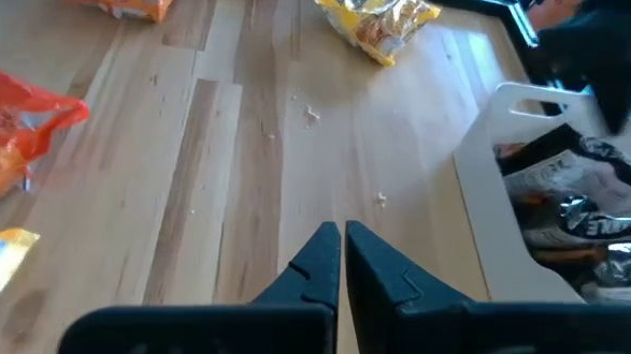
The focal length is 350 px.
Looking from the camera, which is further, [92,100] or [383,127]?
[383,127]

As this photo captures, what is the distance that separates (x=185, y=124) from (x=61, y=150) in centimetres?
9.6

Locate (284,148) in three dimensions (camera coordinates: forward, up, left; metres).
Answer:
(0.318, 0.026, 0.028)

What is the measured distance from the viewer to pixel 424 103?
39.1cm

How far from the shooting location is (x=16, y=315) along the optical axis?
0.687 ft

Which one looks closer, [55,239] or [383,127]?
[55,239]

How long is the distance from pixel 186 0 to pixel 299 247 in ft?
1.035

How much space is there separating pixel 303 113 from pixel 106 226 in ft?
0.644

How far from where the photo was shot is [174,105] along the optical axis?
1.036 feet

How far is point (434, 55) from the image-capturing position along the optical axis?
444mm

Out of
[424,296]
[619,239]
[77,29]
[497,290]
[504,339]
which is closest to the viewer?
[504,339]

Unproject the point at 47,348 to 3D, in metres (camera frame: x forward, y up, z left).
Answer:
(0.205, -0.103, 0.160)

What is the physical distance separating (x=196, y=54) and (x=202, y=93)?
5.5 cm

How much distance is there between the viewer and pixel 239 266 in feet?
0.836

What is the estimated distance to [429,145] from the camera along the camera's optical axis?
1.181 feet

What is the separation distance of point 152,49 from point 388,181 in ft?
0.877

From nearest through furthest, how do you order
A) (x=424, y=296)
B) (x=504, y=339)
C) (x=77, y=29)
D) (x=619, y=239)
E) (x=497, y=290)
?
(x=504, y=339) < (x=424, y=296) < (x=619, y=239) < (x=497, y=290) < (x=77, y=29)

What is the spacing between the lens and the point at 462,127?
1.265 feet

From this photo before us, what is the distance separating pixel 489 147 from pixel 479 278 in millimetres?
114

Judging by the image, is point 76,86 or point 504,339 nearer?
point 504,339

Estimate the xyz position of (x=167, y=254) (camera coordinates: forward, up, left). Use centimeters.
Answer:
(24.8, -5.6, 10.6)

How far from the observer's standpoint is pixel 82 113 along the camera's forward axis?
0.263 metres

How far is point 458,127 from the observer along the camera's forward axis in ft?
1.259
